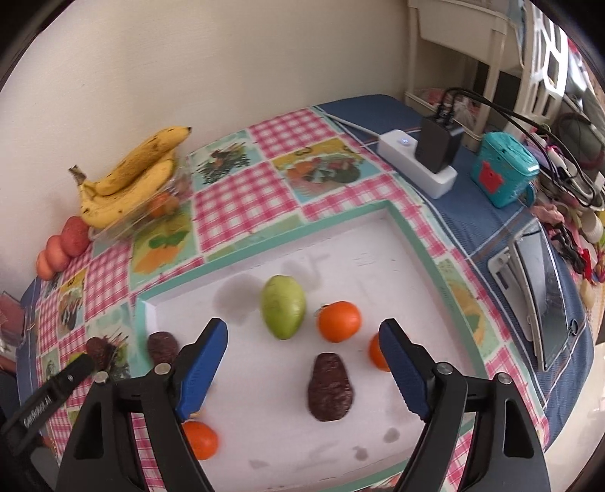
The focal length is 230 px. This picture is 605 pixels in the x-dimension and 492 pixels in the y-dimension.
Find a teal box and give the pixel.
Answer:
(506, 168)

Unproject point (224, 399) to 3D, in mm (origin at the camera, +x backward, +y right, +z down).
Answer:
(-176, -70, 127)

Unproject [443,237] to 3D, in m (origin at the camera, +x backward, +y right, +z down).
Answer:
(-0.225, 0.160, -0.026)

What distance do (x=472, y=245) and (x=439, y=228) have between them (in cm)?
4.6

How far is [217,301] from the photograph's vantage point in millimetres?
221

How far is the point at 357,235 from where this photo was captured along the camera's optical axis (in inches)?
9.24

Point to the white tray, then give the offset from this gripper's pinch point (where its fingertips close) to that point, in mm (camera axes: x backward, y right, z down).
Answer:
[235,261], offset (-91, -66, -35)

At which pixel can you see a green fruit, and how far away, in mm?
(283, 305), 176 mm

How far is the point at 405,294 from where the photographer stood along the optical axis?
0.656 feet

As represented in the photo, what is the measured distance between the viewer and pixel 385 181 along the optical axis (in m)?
0.26

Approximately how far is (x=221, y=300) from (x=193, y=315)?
0.117ft

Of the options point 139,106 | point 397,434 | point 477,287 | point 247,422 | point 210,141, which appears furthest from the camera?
point 210,141

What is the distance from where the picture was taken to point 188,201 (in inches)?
12.01

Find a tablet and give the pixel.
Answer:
(545, 298)

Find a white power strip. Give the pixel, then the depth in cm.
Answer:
[416, 162], 24.8 cm

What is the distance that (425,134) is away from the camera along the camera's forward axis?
207 millimetres

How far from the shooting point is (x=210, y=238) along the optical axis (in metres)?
0.26

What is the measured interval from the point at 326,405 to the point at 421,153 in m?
0.28

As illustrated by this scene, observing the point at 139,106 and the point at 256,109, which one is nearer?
the point at 139,106

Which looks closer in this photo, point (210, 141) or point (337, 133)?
point (337, 133)

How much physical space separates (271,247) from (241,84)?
1.046 feet

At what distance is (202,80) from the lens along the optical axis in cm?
27.7
